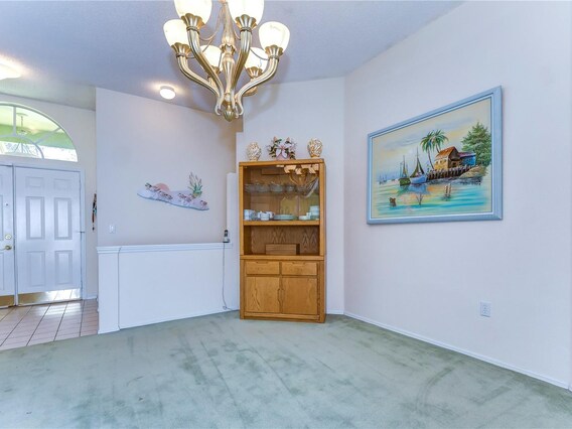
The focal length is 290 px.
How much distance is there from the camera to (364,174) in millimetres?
3213

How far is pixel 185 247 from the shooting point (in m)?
3.56

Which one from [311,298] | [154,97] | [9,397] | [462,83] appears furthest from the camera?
[154,97]

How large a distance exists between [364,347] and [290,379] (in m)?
0.81

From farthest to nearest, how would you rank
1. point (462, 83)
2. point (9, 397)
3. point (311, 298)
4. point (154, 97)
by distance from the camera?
point (154, 97) > point (311, 298) > point (462, 83) > point (9, 397)

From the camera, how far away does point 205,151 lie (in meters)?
4.42

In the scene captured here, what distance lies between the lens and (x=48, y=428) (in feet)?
5.14

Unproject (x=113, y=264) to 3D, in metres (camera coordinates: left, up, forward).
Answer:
(1.84, -0.53, 3.15)

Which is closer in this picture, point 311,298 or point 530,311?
point 530,311

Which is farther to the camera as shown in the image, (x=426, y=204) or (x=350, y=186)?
(x=350, y=186)

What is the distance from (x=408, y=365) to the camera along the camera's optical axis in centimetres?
218

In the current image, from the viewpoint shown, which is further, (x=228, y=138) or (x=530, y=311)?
(x=228, y=138)

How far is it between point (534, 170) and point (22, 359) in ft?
13.6

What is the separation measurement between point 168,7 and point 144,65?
40.4 inches

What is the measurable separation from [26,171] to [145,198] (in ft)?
6.06

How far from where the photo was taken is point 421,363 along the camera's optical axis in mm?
2204

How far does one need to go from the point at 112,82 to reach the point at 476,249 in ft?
13.7

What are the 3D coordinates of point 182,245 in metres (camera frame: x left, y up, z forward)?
(1.24, -0.37, 3.55)

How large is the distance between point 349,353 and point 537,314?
1331 millimetres

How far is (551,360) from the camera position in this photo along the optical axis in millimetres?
1893

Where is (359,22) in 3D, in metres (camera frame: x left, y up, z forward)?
(-0.63, 1.65, 2.51)

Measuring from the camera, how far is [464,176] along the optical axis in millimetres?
2304

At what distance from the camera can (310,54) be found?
2991mm
